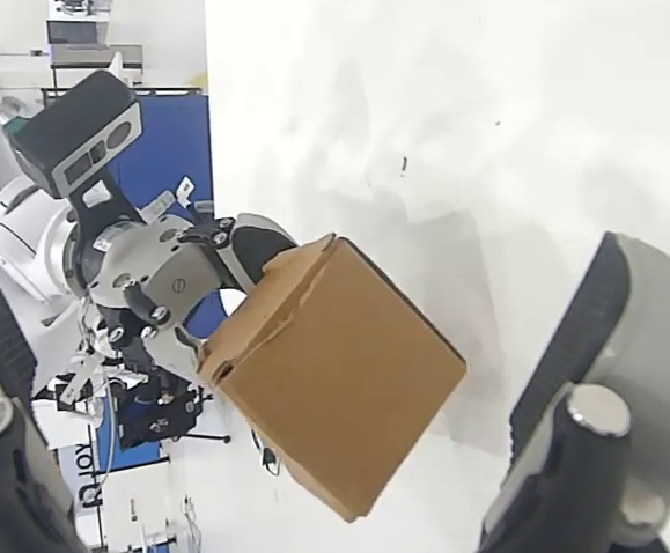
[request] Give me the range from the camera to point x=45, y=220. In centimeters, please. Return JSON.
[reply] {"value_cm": 36.7}
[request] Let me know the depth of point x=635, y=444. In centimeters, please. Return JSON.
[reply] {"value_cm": 8.2}
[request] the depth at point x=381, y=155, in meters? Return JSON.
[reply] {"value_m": 0.343}
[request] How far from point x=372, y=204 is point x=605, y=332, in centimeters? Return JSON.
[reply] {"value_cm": 27.6}
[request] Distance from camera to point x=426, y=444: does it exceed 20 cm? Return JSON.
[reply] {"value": true}
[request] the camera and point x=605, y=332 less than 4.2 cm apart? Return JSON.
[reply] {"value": false}
